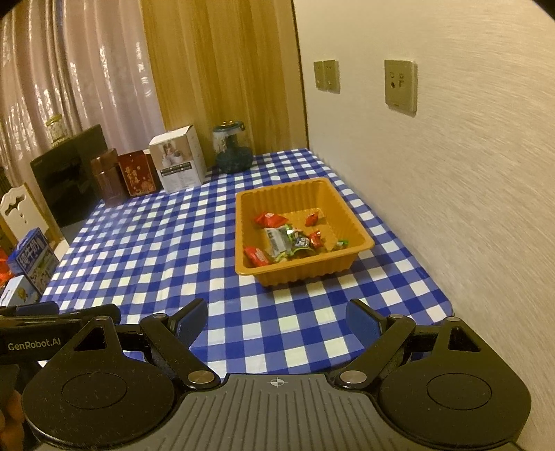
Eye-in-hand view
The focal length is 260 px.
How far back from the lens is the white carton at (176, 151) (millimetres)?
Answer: 729 millimetres.
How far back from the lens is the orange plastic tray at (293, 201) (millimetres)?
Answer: 596 millimetres.
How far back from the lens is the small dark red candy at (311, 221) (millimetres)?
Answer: 547 millimetres.
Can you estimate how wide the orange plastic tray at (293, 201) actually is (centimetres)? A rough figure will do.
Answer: 22 centimetres.
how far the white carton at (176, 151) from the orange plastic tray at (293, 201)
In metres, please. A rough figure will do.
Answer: 0.42 metres.
